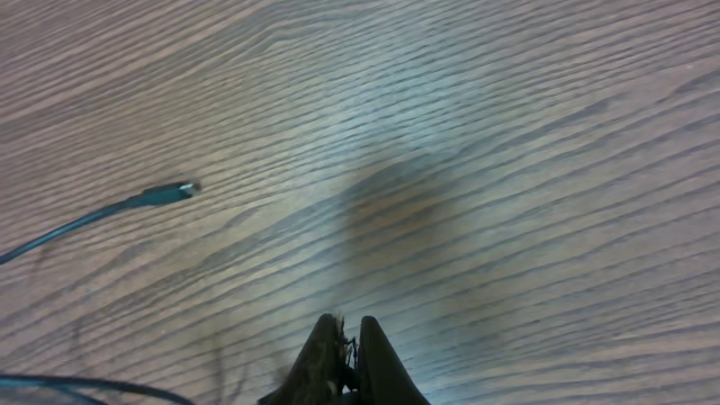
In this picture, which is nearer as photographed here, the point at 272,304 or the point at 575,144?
the point at 575,144

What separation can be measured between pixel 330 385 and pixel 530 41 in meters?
0.189

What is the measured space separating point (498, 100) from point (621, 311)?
12.7 cm

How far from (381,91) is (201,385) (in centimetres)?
20.1

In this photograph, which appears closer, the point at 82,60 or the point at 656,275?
the point at 656,275

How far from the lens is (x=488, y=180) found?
190mm

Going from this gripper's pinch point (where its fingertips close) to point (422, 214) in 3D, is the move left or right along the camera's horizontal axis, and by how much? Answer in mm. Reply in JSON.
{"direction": "right", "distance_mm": 35}

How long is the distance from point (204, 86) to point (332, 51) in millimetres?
75

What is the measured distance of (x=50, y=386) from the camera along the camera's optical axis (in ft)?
0.751

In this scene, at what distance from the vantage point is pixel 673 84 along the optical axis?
0.582ft

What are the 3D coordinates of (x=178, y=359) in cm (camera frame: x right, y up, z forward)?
(-10.7, -9.5, 21.8)

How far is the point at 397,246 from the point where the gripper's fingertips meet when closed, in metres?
0.106

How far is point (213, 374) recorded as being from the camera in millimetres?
216

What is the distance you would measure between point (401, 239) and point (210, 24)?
0.158 metres

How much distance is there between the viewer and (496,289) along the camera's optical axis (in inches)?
7.64

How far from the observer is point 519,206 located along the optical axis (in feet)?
0.622

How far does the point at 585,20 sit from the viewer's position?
0.180m

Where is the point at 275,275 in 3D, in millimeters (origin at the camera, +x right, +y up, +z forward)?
(-46, -42, 207)

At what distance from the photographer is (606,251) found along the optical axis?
0.612 ft

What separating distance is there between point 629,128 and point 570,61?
0.147ft

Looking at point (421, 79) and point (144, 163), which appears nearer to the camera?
point (421, 79)

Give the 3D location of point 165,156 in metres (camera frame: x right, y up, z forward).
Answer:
(-0.110, 0.025, 0.209)

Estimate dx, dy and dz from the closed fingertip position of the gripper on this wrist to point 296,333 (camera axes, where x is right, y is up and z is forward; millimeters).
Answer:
(-34, -41, 114)

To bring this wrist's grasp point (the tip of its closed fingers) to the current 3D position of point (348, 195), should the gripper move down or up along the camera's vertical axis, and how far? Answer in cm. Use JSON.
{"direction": "up", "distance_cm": 3.8}

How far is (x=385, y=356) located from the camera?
0.232 ft
